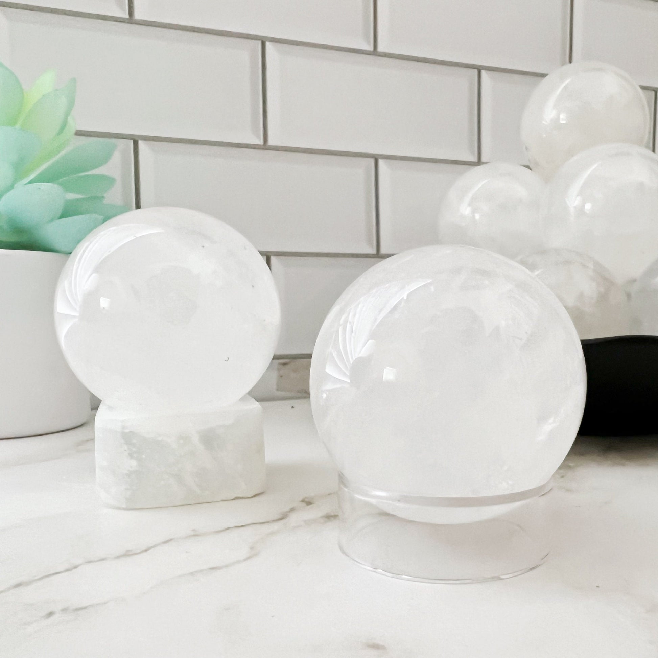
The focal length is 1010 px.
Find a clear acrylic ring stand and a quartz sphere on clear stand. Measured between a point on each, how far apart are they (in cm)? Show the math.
Clear acrylic ring stand: pixel (443, 534), depth ≈ 24.1 cm
Quartz sphere on clear stand: pixel (447, 411), depth ≈ 22.4 cm
Difference across the image ≈ 3.1 cm
Depth difference = 24.1 − 22.4 = 1.7 cm
Total distance = √(difference across the image² + depth difference²) = √(3.1² + 1.7²) = 3.5 cm
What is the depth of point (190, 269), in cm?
27.1
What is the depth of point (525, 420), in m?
0.23
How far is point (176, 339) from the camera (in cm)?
27.0
